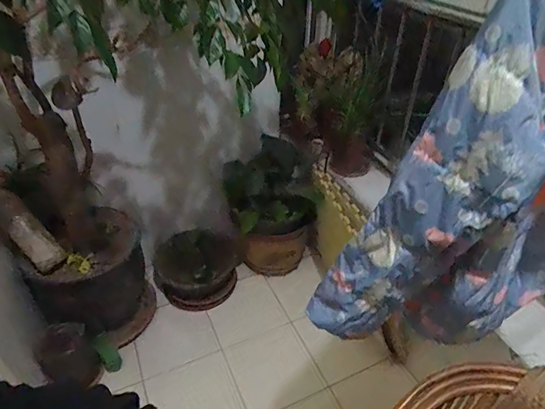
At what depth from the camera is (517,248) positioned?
0.541 meters

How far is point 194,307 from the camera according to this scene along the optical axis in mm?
1591

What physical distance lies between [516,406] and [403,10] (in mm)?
1064

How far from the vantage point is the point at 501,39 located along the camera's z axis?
321mm

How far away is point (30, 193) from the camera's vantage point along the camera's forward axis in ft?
3.977

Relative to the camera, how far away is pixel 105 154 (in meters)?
1.375

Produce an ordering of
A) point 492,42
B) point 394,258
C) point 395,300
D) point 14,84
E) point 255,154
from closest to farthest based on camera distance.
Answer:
point 492,42
point 394,258
point 395,300
point 14,84
point 255,154

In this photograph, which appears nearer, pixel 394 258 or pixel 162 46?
pixel 394 258

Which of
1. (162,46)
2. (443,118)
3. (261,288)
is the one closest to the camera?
(443,118)

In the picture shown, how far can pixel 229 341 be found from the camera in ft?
5.029

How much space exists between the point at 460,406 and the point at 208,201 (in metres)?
1.186

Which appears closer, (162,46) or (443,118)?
(443,118)

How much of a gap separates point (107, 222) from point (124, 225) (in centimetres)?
6.3

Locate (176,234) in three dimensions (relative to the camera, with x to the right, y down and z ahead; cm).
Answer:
(-40.4, 12.6, 167.8)

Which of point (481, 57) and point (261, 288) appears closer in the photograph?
point (481, 57)

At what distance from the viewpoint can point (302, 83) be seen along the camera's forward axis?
1478 millimetres

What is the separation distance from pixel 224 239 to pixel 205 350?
43.0 cm

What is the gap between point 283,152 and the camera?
1475 millimetres

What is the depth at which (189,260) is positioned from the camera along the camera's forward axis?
1629mm

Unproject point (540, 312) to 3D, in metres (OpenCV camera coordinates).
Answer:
(0.776, 0.312, 1.157)

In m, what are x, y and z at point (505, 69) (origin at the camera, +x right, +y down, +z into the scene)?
(0.191, -0.111, 0.327)

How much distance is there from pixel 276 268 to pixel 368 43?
0.938 m

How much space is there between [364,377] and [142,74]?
4.077 ft
